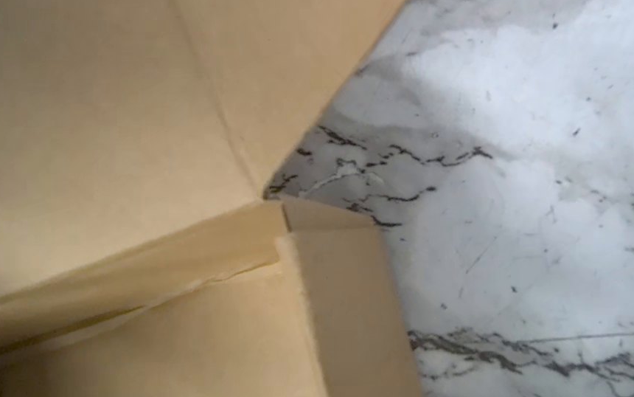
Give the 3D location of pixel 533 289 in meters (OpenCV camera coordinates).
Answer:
(0.056, 0.022, 0.120)

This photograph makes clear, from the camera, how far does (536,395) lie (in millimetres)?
118

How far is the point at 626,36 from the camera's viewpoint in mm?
111

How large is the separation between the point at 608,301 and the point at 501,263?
0.028 metres

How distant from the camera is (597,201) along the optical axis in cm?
11.3

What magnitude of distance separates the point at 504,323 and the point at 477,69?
64 mm

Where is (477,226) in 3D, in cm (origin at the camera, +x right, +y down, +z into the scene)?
(4.3, 0.7, 12.7)

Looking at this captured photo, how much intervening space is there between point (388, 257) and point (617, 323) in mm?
62

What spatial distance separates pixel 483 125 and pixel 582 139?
26 millimetres

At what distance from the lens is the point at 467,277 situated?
12.8 centimetres

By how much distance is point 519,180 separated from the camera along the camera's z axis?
0.401 ft

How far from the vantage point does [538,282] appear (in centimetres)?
11.9

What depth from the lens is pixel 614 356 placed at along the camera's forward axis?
0.360 ft

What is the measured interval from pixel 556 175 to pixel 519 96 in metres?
0.022

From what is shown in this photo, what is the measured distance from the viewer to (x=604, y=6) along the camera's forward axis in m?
0.114

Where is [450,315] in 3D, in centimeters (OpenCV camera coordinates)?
(3.6, 3.0, 12.9)

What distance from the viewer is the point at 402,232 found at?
0.447 feet

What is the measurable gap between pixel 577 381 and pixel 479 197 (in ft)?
0.169
